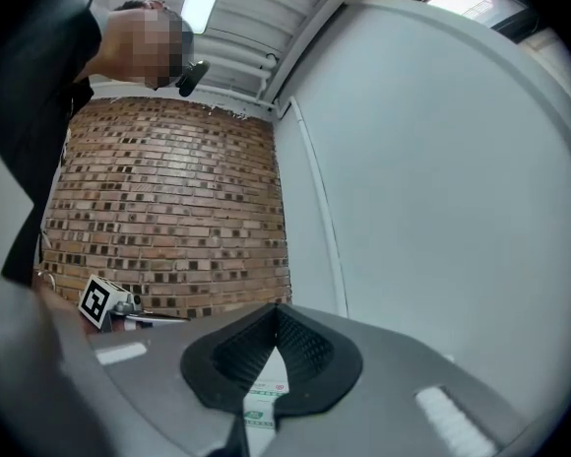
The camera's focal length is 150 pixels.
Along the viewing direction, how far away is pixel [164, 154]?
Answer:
28.8 in
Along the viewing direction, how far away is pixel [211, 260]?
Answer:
28.8 in
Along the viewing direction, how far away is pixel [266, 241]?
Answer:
36.8 in
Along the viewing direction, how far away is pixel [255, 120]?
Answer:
48.9 in
